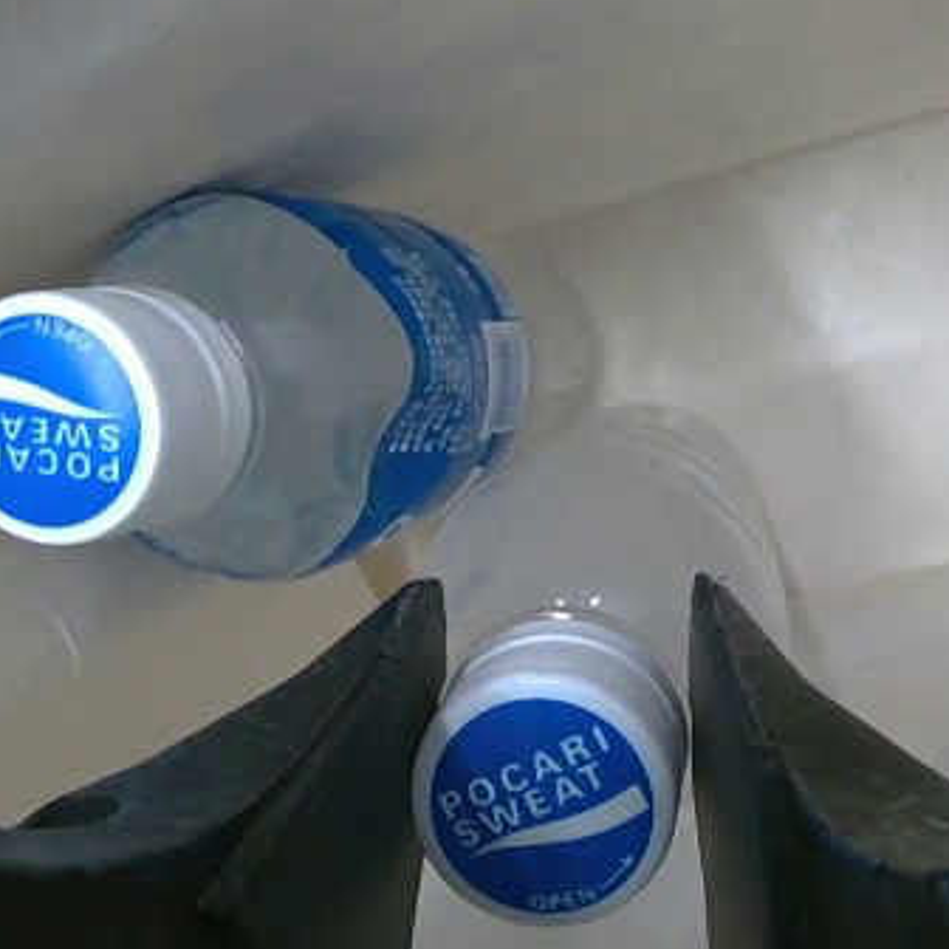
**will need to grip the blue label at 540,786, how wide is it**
The breadth of the blue label at 540,786 is about 0.9 inches.

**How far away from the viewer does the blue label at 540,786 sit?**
The blue label at 540,786 has a depth from the camera of 4.6 inches.

